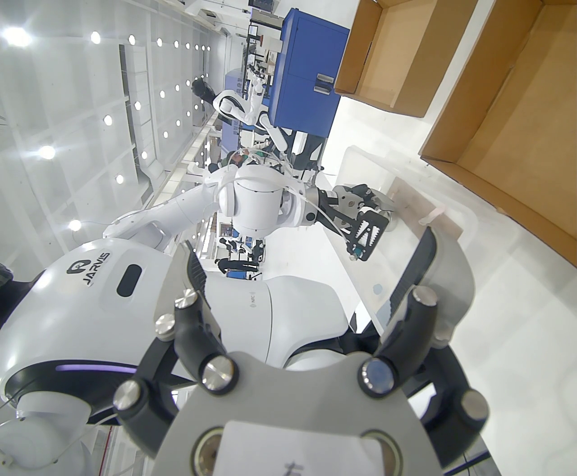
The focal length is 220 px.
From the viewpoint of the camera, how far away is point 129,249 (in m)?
0.388

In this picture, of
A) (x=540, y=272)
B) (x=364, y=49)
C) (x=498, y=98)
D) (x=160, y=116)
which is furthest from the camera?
(x=160, y=116)

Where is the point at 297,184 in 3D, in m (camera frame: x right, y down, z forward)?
(-0.001, -0.069, 0.344)

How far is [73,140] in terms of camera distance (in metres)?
3.039

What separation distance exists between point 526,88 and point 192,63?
777.9 centimetres

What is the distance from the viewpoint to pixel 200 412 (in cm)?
5.0

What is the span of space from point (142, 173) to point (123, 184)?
69.2 centimetres

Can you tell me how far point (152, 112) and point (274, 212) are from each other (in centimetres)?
608.5

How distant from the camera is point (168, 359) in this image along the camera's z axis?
0.240 ft

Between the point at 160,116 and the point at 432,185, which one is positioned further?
the point at 160,116

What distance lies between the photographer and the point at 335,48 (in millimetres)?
1250

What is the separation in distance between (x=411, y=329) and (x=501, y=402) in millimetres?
298

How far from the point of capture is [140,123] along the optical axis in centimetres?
446.2

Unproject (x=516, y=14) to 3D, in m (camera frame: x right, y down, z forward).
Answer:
(0.233, -0.231, 0.203)

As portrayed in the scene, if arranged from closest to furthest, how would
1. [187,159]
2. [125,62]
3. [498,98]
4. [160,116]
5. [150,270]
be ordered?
[498,98] → [150,270] → [125,62] → [160,116] → [187,159]

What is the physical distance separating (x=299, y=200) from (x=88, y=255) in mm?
378

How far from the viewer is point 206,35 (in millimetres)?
5558

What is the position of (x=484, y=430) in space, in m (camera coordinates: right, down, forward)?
(0.220, 0.245, 0.235)

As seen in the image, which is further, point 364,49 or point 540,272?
point 364,49

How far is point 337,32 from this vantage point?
1.214 m

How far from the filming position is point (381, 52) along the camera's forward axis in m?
0.499

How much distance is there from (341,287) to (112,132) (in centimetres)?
492.8

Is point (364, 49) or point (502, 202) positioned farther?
point (364, 49)
